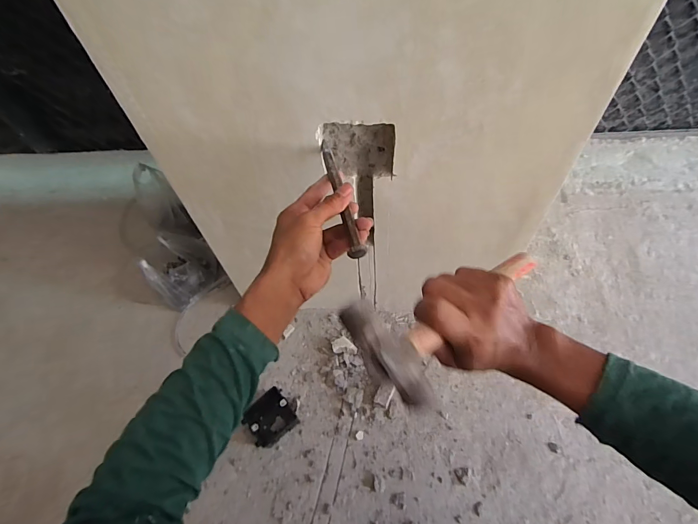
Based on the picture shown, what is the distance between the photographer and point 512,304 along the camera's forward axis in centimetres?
32.4

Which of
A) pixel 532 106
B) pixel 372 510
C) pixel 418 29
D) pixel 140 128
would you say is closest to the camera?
pixel 418 29

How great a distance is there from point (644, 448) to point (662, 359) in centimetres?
59.3

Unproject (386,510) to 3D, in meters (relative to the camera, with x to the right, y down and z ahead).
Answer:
(0.063, 0.416, 0.616)

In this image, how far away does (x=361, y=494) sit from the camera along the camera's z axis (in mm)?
632

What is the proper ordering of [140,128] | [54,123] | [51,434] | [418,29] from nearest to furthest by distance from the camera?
[418,29] → [140,128] → [51,434] → [54,123]

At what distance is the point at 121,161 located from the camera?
3.811 feet

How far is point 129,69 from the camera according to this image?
1.277ft

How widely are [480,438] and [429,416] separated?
96 mm

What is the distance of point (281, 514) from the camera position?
62.1 cm

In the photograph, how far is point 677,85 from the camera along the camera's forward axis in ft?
3.462

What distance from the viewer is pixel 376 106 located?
0.406 meters

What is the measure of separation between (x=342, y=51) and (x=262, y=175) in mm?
200

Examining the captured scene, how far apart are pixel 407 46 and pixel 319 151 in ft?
0.518

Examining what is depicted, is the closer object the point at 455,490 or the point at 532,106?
the point at 532,106

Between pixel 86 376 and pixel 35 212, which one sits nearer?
pixel 86 376

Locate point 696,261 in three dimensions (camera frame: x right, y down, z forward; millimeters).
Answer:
(793, -1, 838)

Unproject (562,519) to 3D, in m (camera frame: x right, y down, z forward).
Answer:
(0.347, 0.418, 0.597)

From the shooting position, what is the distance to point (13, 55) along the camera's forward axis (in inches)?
44.97

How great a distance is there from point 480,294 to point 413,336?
3.03 inches

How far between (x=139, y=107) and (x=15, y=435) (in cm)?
74.0

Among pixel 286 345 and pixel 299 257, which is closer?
pixel 299 257

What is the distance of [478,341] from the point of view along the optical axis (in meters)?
0.292
